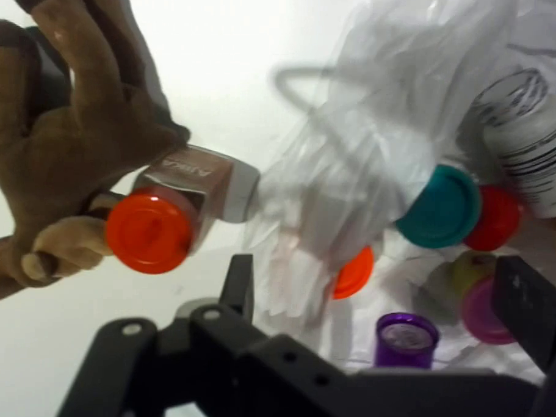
Could you work out the distance between the purple container at pixel (x=406, y=341) and the magenta-lidded tub at pixel (x=481, y=315), in cm? 6.0 cm
How far into the scene is the purple container at pixel (x=406, y=341), counting from the camera, in cm? 32.5 cm
I want to know how far the orange-red lid at pixel (x=355, y=273) is from the camera. (in cm) 28.0 cm
Hey, which is nearer the camera, the magenta-lidded tub at pixel (x=481, y=315) or the spot at (x=154, y=282)? The magenta-lidded tub at pixel (x=481, y=315)
What depth would a depth sensor at the camera report for the spot at (x=428, y=24), in cm? 24.4 cm
Tell me if the spot at (x=414, y=183) is farther away than the spot at (x=64, y=109). Yes or no? No
